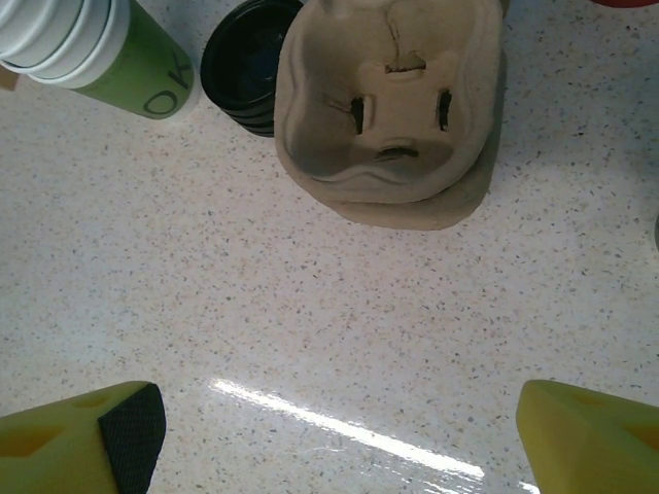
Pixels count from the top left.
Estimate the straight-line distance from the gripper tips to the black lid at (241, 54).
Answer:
about 0.28 metres
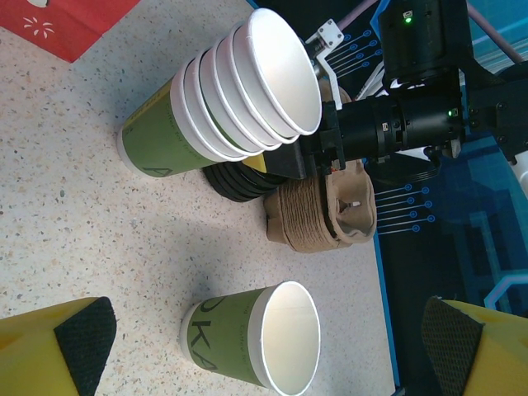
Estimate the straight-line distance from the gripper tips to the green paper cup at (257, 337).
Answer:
about 0.16 metres
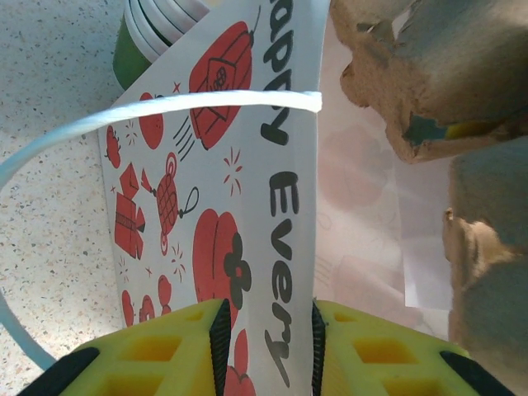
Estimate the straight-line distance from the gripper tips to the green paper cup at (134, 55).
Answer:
about 0.23 metres
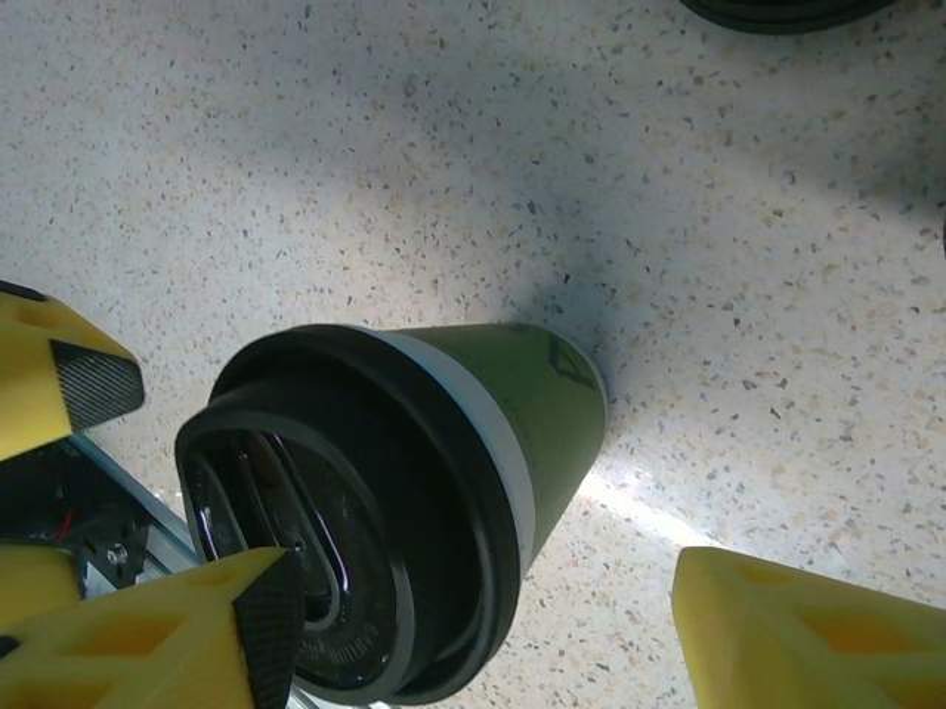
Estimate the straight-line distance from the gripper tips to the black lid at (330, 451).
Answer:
about 0.03 metres
